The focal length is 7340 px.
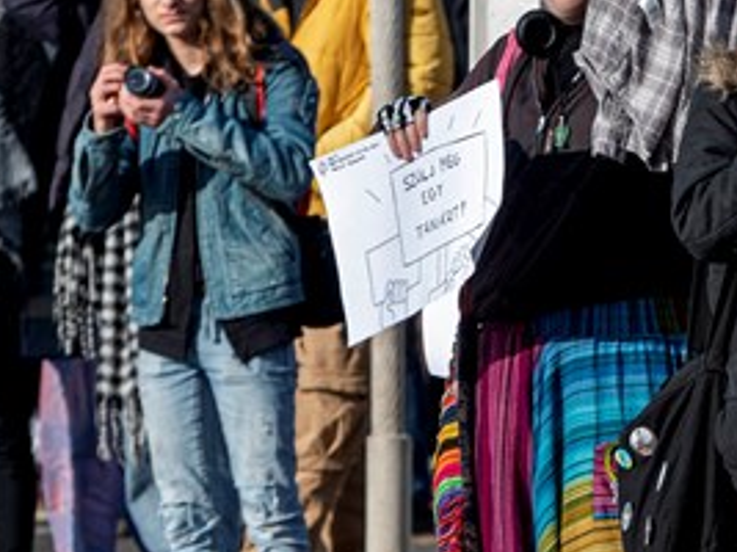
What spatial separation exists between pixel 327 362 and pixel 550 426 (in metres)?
5.12

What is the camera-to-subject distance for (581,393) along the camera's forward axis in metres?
11.7

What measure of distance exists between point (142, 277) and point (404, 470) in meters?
1.21

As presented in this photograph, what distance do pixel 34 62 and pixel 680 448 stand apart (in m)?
5.20

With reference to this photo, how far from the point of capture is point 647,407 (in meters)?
11.2

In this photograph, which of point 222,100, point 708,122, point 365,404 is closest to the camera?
point 708,122

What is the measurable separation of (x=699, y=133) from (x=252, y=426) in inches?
133

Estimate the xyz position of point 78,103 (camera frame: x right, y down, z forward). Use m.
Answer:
(-0.58, -0.35, 14.73)

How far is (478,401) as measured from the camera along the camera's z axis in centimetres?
1197

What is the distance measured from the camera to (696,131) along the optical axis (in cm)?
1090

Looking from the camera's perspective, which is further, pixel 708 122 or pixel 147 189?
pixel 147 189

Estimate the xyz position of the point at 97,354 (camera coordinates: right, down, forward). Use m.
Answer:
(-0.55, 0.16, 14.92)

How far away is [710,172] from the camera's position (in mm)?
10778

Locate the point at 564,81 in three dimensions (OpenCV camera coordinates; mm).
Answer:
(322, -320, 12052)

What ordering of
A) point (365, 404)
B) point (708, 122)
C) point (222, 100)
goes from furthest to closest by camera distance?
point (365, 404)
point (222, 100)
point (708, 122)

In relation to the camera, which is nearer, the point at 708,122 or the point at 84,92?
the point at 708,122

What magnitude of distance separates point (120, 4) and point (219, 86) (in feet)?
0.98

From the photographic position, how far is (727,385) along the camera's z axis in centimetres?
1099

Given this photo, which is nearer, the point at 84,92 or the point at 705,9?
the point at 705,9

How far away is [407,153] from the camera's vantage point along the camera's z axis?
12.4 meters

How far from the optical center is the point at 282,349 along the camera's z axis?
46.4 ft

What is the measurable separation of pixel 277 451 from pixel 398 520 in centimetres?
115

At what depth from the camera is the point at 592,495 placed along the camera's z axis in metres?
11.6
